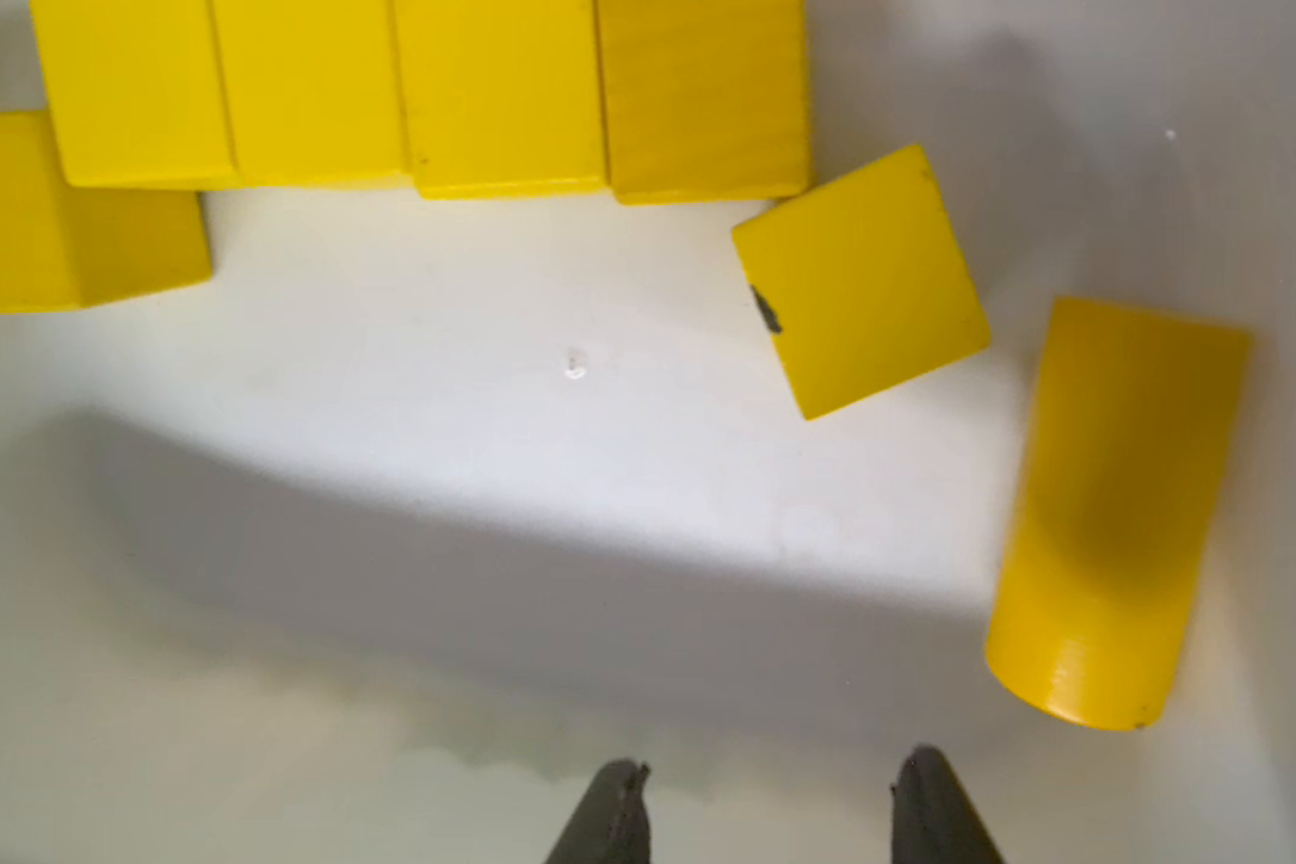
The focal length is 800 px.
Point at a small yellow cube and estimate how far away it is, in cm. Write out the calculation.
Position in the image: (855, 264)
Opposite edges: (823, 185), (903, 381)
Apparent size = √((903 - 823)² + (381 - 185)²) = 212 px
Actual size ≈ 3.0 cm
Depth = focal length · actual size / apparent size = 800 · 3.0 / 212 = 11.3 cm
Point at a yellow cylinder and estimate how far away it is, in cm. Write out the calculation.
Position in the image: (1141, 374)
Opposite edges: (1069, 721), (1153, 313)
Apparent size = √((1153 - 1069)² + (721 - 313)²) = 417 px
Actual size ≈ 6.2 cm
Depth = focal length · actual size / apparent size = 800 · 6.2 / 417 = 11.9 cm
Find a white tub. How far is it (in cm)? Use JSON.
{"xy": [162, 627], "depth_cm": 16.7}
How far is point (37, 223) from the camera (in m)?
0.131
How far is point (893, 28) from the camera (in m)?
0.140
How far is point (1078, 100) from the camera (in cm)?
13.9
